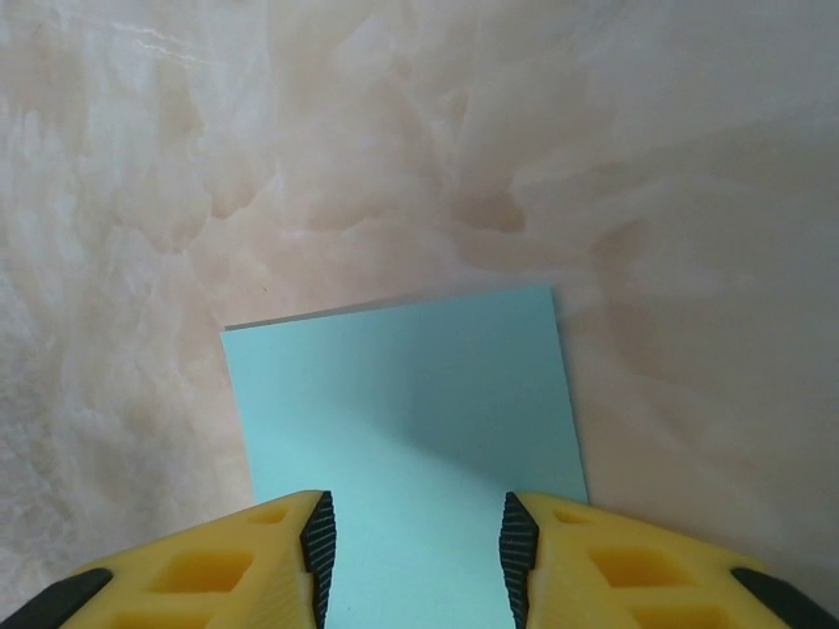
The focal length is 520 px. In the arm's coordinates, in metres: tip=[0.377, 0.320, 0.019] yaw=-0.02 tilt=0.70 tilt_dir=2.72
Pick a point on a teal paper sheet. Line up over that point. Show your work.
Teal paper sheet: at (424, 412)
Where the gripper would land: (454, 492)
Gap right in the image: about -0.007 m
Gap up in the image: about 0.015 m
Image right, in the arm's axes = (cos(yaw), sin(yaw)) = (cos(-0.02), sin(-0.02)) = (1.000, -0.020)
Image up, in the arm's axes = (-sin(yaw), cos(yaw)) = (0.020, 1.000)
Move = gap right * image right + gap up * image up = -0.007 * (1.000, -0.020) + 0.015 * (0.020, 1.000) = (-0.007, 0.015) m
New position = tip + move = (0.377, 0.320) + (-0.007, 0.015) = (0.370, 0.335) m
Distance to move = sqrt((-0.007)^2 + 0.015^2) = 0.017 m
Lined up before the move (within 0.02 m)? 0.017 < 0.02, so yes
